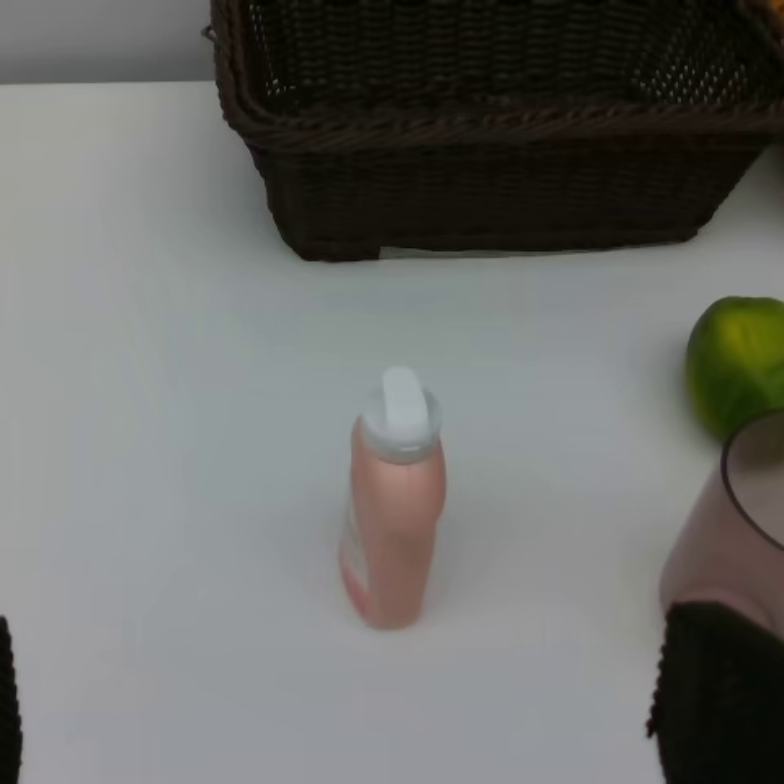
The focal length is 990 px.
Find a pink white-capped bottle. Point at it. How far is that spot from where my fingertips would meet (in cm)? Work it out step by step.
Where the fingertips would meet: at (336, 639), depth: about 12.4 cm
Pink white-capped bottle: at (394, 512), depth: about 34.3 cm
Forward = object depth - fingertip depth = 34.3 - 12.4 = 21.9 cm
Right of the fingertips: about 2.6 cm
Down from the fingertips: about 0.9 cm
Straight-line distance = sqrt(forward^2 + right^2 + down^2) = sqrt(21.9^2 + 2.6^2 + 0.9^2) = 22.1 cm
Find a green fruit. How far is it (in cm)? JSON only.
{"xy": [757, 363], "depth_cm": 43.4}
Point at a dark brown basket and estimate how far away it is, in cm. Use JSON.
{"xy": [497, 180], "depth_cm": 48.6}
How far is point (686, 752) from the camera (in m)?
0.114
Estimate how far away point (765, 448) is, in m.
0.359
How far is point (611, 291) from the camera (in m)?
0.531
